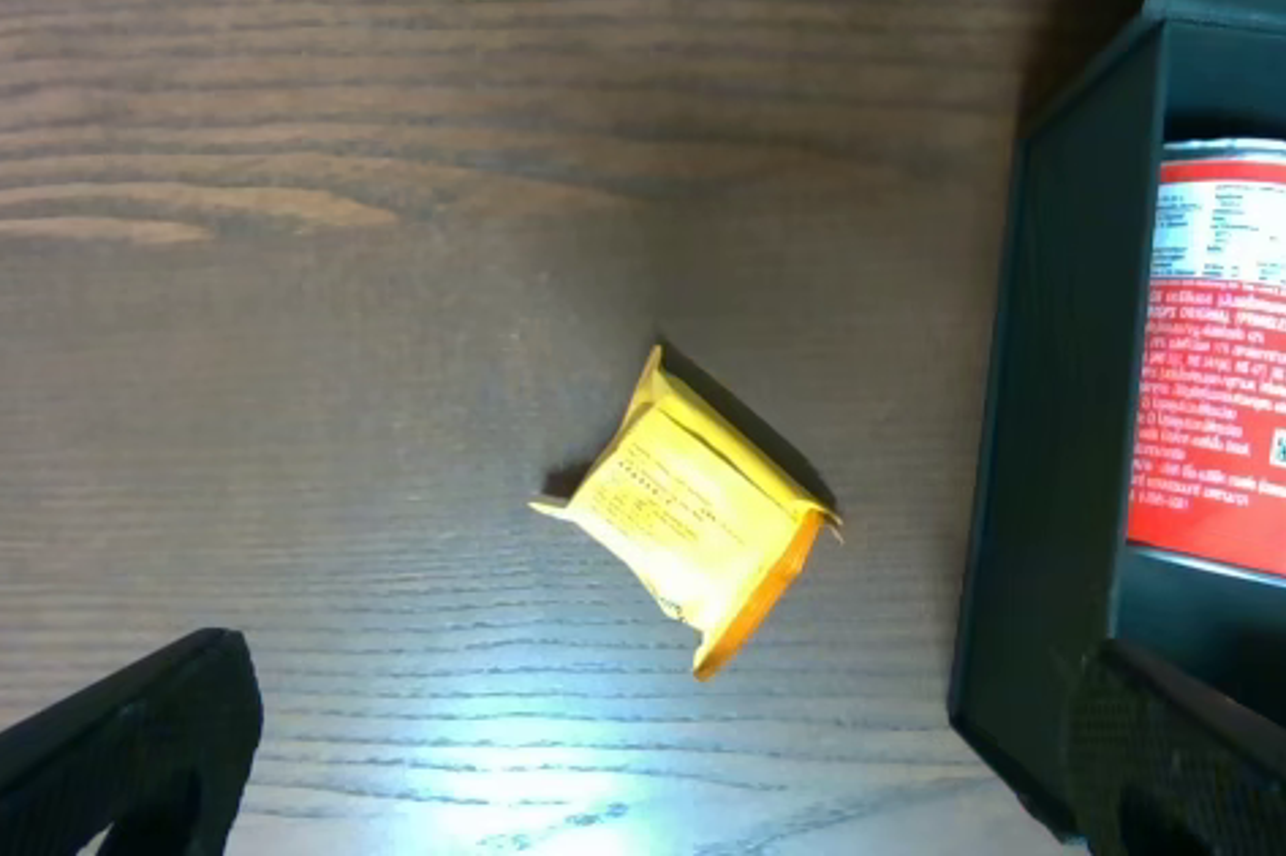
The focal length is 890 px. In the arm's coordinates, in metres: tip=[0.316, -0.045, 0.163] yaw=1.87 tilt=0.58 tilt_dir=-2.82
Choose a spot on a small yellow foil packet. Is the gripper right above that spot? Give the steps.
Small yellow foil packet: pixel (689, 504)
Where the gripper would land: (660, 556)
Gap right in the picture ≈ 0.008 m
Gap up in the picture ≈ 0.014 m
Picture right, in the arm's axes = (cos(yaw), sin(yaw)) = (cos(1.87), sin(1.87)) = (-0.295, 0.956)
Picture up, in the arm's axes = (-sin(yaw), cos(yaw)) = (-0.956, -0.295)
Move = gap right × picture right + gap up × picture up = 0.008 × (-0.295, 0.956) + 0.014 × (-0.956, -0.295) = (-0.016, 0.004) m
Target = tip + move = (0.316, -0.045) + (-0.016, 0.004) = (0.300, -0.041) m
Distance to move = √((-0.016)² + 0.004²) = 0.016 m
Lined up (within 0.02 m)? 0.016 < 0.02, so yes
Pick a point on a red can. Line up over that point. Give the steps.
Red can: pixel (1276, 207)
Where the gripper would land: (660, 556)
Gap right in the picture ≈ 0.143 m
Gap up in the picture ≈ 0.085 m
Picture right, in the arm's axes = (cos(yaw), sin(yaw)) = (cos(1.87), sin(1.87)) = (-0.295, 0.956)
Picture up, in the arm's axes = (-sin(yaw), cos(yaw)) = (-0.956, -0.295)
Move = gap right × picture right + gap up × picture up = 0.143 × (-0.295, 0.956) + 0.085 × (-0.956, -0.295) = (-0.123, 0.112) m
Target = tip + move = (0.316, -0.045) + (-0.123, 0.112) = (0.193, 0.067) m
Distance to move = √((-0.123)² + 0.112²) = 0.166 m
Already lined up (within 0.02 m)? 0.166 ≥ 0.02, so no
